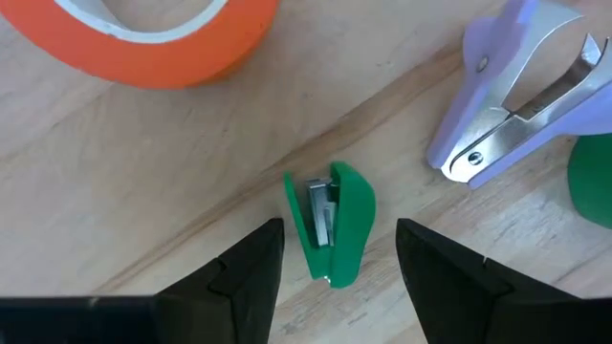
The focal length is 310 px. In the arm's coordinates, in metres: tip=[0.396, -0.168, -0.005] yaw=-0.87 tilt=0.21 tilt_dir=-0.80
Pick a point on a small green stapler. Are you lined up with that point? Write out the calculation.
Small green stapler: at (332, 227)
Where the gripper would land: (337, 229)
Gap right in the picture ≈ -0.007 m
Gap up in the picture ≈ 0.010 m
Picture right, in the arm's axes = (cos(yaw), sin(yaw)) = (cos(-0.87), sin(-0.87)) = (0.645, -0.764)
Picture up, in the arm's axes = (-sin(yaw), cos(yaw)) = (0.764, 0.645)
Move = gap right · picture right + gap up · picture up = -0.007 · (0.645, -0.764) + 0.010 · (0.764, 0.645) = (0.003, 0.012) m
New position = tip + move = (0.396, -0.168) + (0.003, 0.012) = (0.399, -0.156) m
Distance to move = √(0.003² + 0.012²) = 0.012 m
Lined up (within 0.02 m)? 0.012 < 0.02, so yes
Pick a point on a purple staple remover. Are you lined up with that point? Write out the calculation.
Purple staple remover: at (496, 105)
Where the gripper would land: (337, 229)
Gap right in the picture ≈ 0.038 m
Gap up in the picture ≈ 0.044 m
Picture right, in the arm's axes = (cos(yaw), sin(yaw)) = (cos(-0.87), sin(-0.87)) = (0.645, -0.764)
Picture up, in the arm's axes = (-sin(yaw), cos(yaw)) = (0.764, 0.645)
Move = gap right · picture right + gap up · picture up = 0.038 · (0.645, -0.764) + 0.044 · (0.764, 0.645) = (0.058, -0.001) m
New position = tip + move = (0.396, -0.168) + (0.058, -0.001) = (0.454, -0.169) m
Distance to move = √(0.058² + (-0.001)²) = 0.058 m
Lined up (within 0.02 m)? 0.058 ≥ 0.02, so no
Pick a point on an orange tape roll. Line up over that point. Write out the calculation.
Orange tape roll: at (163, 38)
Where the gripper would land: (337, 229)
Gap right in the picture ≈ -0.044 m
Gap up in the picture ≈ 0.059 m
Picture right, in the arm's axes = (cos(yaw), sin(yaw)) = (cos(-0.87), sin(-0.87)) = (0.645, -0.764)
Picture up, in the arm's axes = (-sin(yaw), cos(yaw)) = (0.764, 0.645)
Move = gap right · picture right + gap up · picture up = -0.044 · (0.645, -0.764) + 0.059 · (0.764, 0.645) = (0.017, 0.072) m
New position = tip + move = (0.396, -0.168) + (0.017, 0.072) = (0.413, -0.096) m
Distance to move = √(0.017² + 0.072²) = 0.074 m
Lined up already (within 0.02 m)? 0.074 ≥ 0.02, so no
